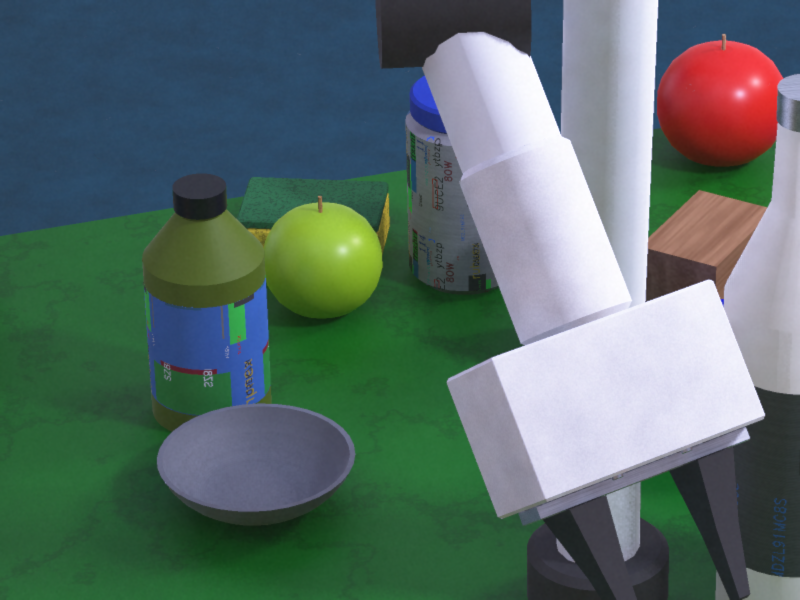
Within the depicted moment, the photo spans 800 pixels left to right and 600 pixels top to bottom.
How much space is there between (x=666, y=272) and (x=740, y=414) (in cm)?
63.7

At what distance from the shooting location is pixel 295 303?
82.04 inches

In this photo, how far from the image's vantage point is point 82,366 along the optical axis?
206.8cm

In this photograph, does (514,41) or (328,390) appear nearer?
(514,41)

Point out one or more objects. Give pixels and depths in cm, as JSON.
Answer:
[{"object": "bottle", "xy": [205, 307], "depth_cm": 195.3}]

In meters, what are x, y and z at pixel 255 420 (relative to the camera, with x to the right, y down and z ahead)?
(-0.081, 0.068, 1.975)

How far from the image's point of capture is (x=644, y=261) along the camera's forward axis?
1728mm

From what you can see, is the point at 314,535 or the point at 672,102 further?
the point at 672,102

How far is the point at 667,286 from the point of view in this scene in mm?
2080

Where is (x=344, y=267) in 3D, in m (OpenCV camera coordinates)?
(-0.033, -0.019, 2.070)

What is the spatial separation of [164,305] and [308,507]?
15.1 cm

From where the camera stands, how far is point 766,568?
70.77 inches

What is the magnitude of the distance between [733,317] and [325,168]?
240.7 centimetres

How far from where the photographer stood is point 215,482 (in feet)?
6.40

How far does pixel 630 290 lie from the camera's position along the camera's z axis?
172.6cm

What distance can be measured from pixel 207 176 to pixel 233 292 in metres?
0.07

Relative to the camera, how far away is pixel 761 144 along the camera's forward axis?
87.92 inches

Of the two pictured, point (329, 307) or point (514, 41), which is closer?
point (514, 41)
